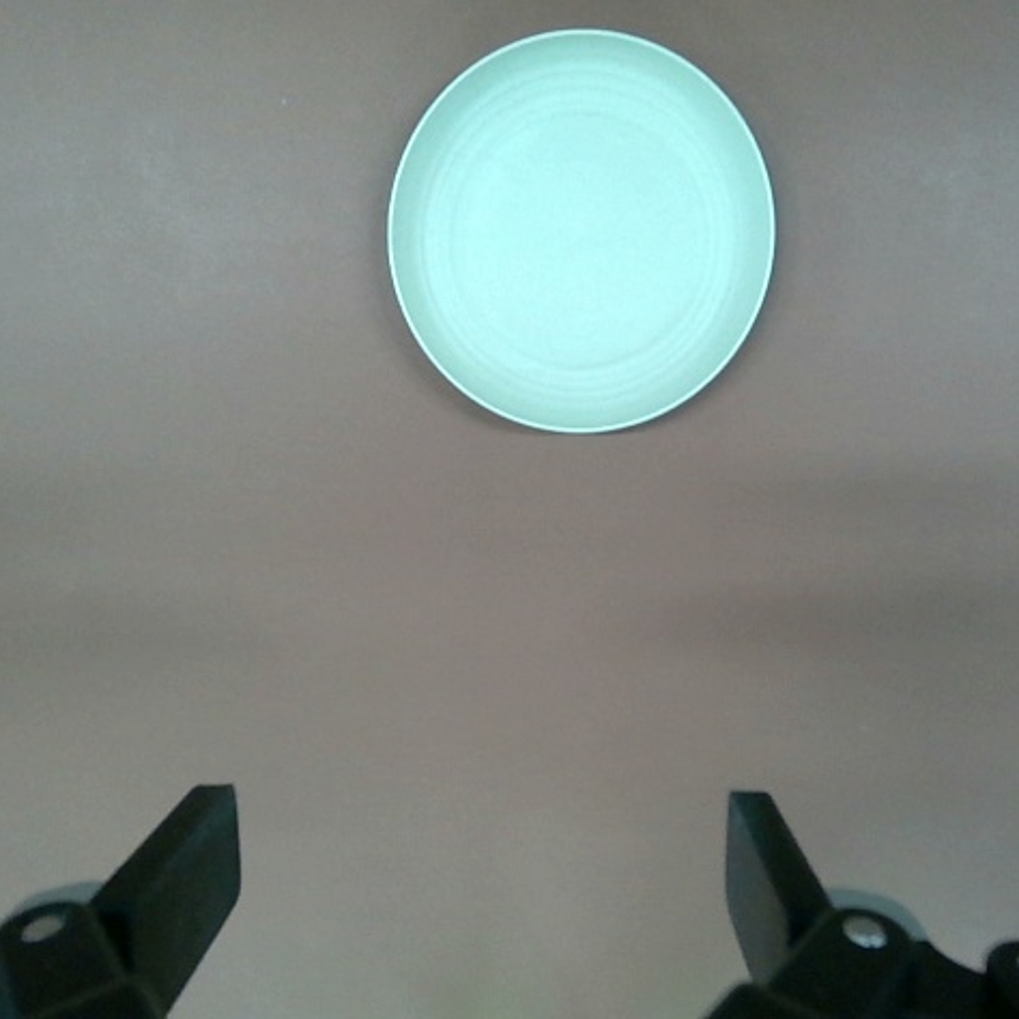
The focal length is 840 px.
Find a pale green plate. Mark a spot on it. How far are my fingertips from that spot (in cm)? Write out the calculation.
Where the fingertips would meet: at (490, 809), depth ≈ 16.4 cm
Pale green plate: at (579, 224), depth ≈ 50.2 cm
Ahead = object depth - fingertip depth = 50.2 - 16.4 = 33.8 cm
Right of the fingertips ≈ 3.1 cm
Down from the fingertips ≈ -23.0 cm
Total distance = sqrt(ahead^2 + right^2 + down^2) = sqrt(33.8^2 + 3.1^2 + (-23.0)^2) = 41.0 cm
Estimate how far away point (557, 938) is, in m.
0.626
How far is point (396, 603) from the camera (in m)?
0.565
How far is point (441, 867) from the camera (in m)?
0.613
